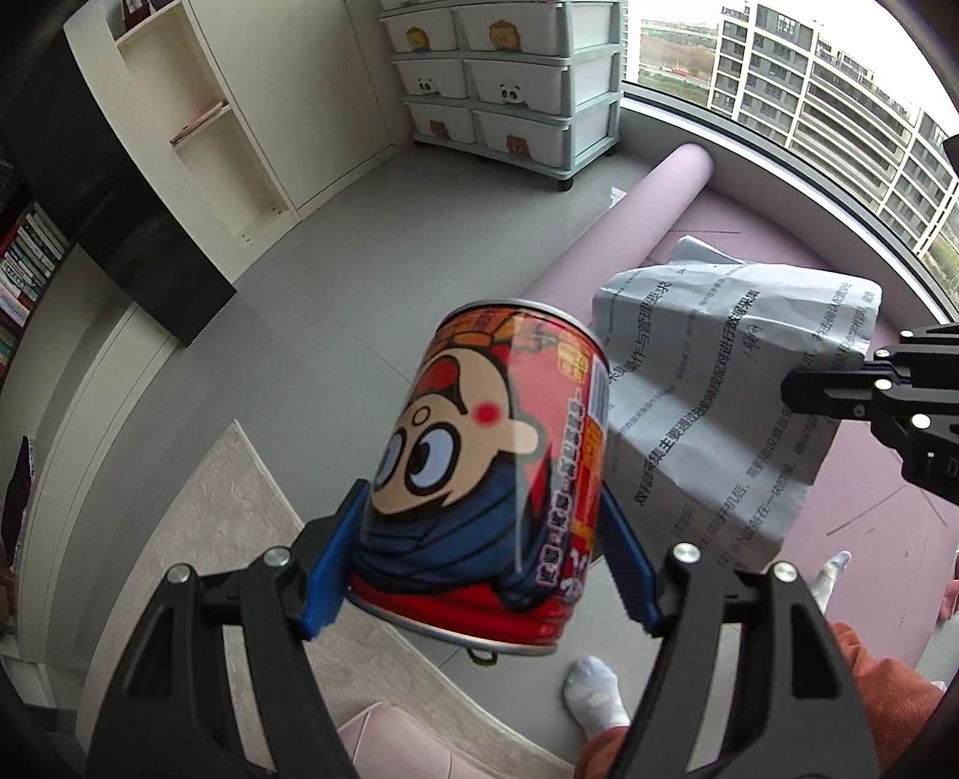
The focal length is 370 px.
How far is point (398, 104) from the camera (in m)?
1.006
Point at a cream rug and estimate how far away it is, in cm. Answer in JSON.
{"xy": [241, 528], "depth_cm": 61.9}
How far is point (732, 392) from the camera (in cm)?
14.0
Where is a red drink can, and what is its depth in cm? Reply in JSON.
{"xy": [496, 467], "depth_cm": 7.8}
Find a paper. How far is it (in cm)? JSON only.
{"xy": [720, 384], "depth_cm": 14.5}
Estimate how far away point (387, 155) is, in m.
1.143
